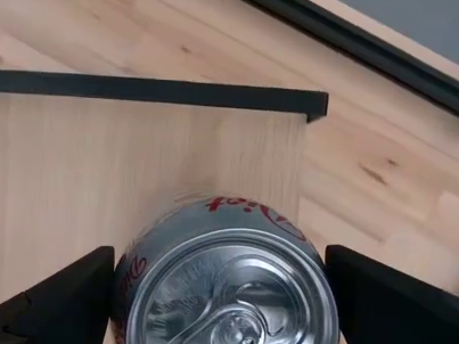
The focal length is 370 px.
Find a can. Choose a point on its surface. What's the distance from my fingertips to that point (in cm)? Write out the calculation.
Where the fingertips would meet: at (225, 259), depth ~ 10.9 cm
Can: at (227, 326), depth ~ 8.9 cm
Ahead = object depth - fingertip depth = 8.9 - 10.9 = -2.0 cm
Right of the fingertips ~ -0.1 cm
Down from the fingertips ~ 1.3 cm
Distance = sqrt(ahead**2 + right**2 + down**2) = sqrt((-2.0)**2 + (-0.1)**2 + 1.3**2) = 2.4 cm
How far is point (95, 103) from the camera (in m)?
0.212
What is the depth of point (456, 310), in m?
0.066
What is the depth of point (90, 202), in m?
0.217
